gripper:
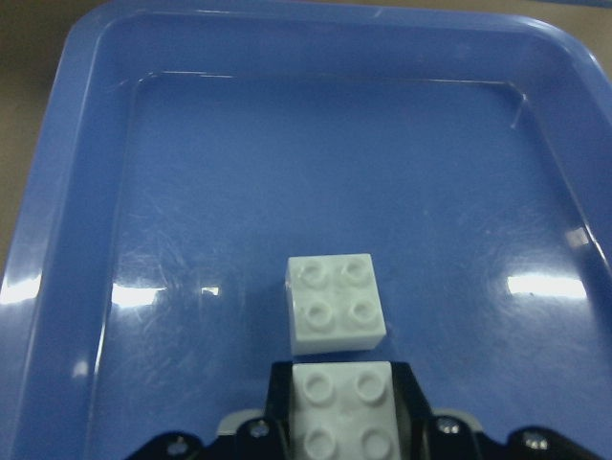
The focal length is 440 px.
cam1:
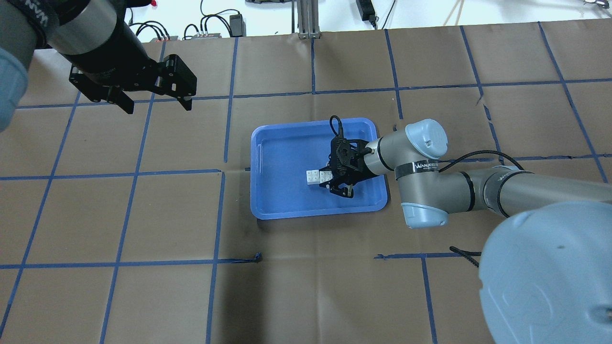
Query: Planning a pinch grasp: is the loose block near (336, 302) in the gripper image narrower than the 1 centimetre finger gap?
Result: no
